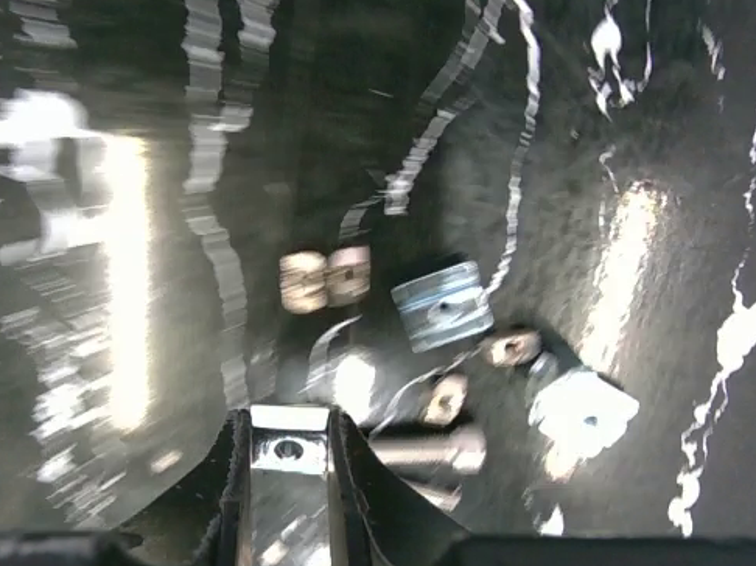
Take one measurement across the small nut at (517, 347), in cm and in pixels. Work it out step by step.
True size ≈ 1.5 cm
Endpoints: (483, 351), (540, 346)
Size in the image = √((540 − 483)² + (351 − 346)²) = 57 px
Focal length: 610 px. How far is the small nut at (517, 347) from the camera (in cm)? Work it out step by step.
Distance = focal length × true size ÷ size in the image = 610 × 1.5 ÷ 57 = 16.1 cm
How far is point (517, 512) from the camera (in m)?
0.190
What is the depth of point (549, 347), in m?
0.165
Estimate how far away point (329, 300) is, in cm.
16.6
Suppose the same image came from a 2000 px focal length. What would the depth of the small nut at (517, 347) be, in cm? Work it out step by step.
Distance = focal length × true size ÷ size in the image = 2000 × 1.5 ÷ 57 = 52.6 cm
